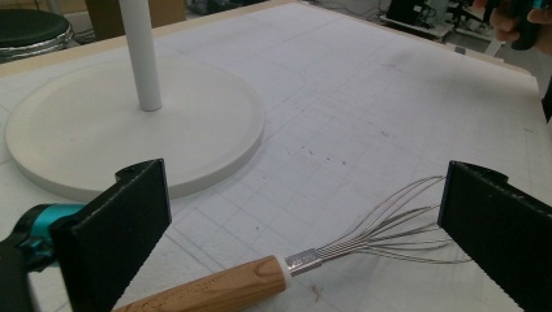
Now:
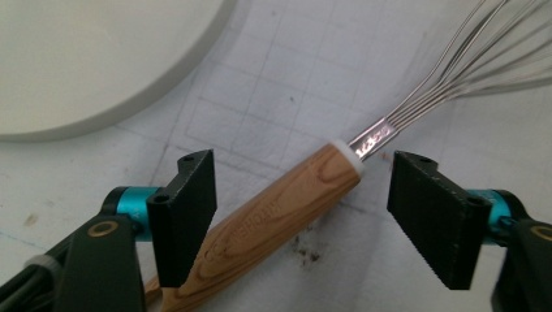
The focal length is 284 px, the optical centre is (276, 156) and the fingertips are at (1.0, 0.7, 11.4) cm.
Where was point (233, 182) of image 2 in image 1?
[190, 271]
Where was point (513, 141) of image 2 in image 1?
[420, 309]
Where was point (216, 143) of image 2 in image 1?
[192, 239]
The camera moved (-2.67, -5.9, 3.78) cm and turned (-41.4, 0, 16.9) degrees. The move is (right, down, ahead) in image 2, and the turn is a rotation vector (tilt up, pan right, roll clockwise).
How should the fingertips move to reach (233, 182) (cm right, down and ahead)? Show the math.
In image 1: (190, 271)
Lens distortion: small
With the camera's turn undone = (190, 271) rotated by (41.4, 0, -16.9) degrees = (199, 79)
Parallax in y = 79 - 182 = -103 px
Pixels from centre = 79 - 156 = -77 px
Depth = (focal length * move down - pixels from centre * move ahead) / parallax = (284 * (-5.9) - (-77) * 3.78) / (-103) = (-1675.6 - (-291.06)) / (-103) = -1384.54 / (-103) = 13.4 cm
Right of the camera = (x - centre x) * depth / focal length = (233 - 276) * 13.4 / 284 = -2.0 cm
Down from the camera = (y - centre y) * depth / focal length = (182 - 156) * 13.4 / 284 = 1.2 cm
From the fingertips = (right, down, depth) - fingertips = (-2.0, 1.2, 13.4) - (1.0, 0.7, 11.4) = (-3.0, 0.5, 2.0) cm
Between the fingers? no
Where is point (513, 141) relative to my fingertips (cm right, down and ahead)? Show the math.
In image 1: (420, 309)
Lens distortion: small
With the camera's turn undone = (420, 309) rotated by (41.4, 0, -16.9) degrees = (419, 47)
Parallax in x = 419 - 513 = -94 px
Pixels from centre = 419 - 276 = 143 px
Depth = (focal length * move right - pixels from centre * move ahead) / parallax = (284 * (-2.67) - 143 * 3.78) / (-94) = (-758.28 - 540.54) / (-94) = -1298.82 / (-94) = 13.8 cm
Right of the camera ≈ 11.7 cm
Down from the camera ≈ -0.7 cm
From the fingertips = (right, down, depth) - fingertips = (11.7, -0.7, 13.8) - (1.0, 0.7, 11.4) = (10.7, -1.4, 2.4) cm
Between the fingers? no
